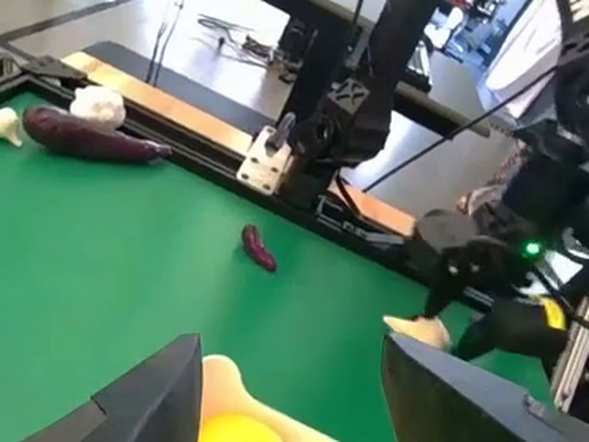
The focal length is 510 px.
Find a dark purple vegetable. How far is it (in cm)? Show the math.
Location: (54, 128)
Endpoints: (23, 119), (148, 162)
Span in pixels = sqrt((148 - 23)^2 + (162 - 119)^2) = 132 px
Physical span: about 14.1 cm
Distance = focal length * physical span / span in pixels = 510 * 14.1 / 132 = 54.5 cm
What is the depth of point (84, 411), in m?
0.071
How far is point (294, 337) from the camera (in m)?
0.494
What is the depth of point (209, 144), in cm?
68.1
